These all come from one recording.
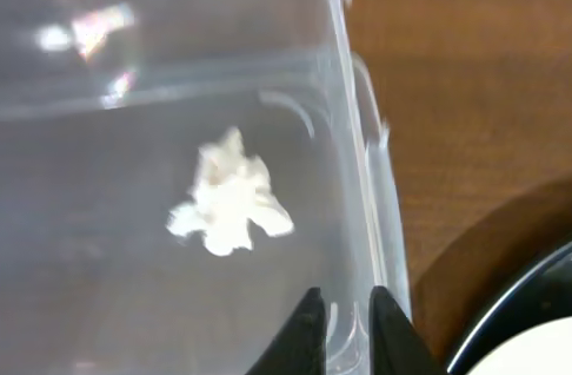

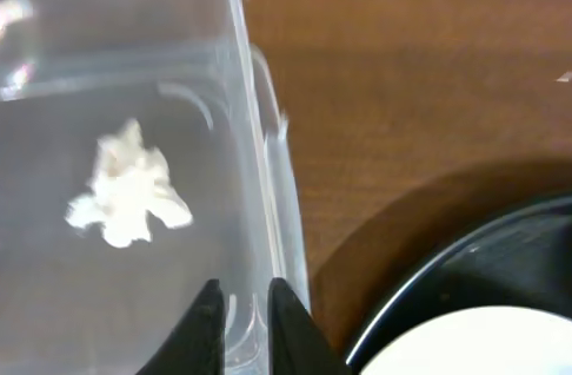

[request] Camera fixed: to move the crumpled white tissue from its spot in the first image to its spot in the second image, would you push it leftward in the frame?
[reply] Yes.
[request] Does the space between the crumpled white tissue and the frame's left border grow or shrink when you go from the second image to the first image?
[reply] Grow.
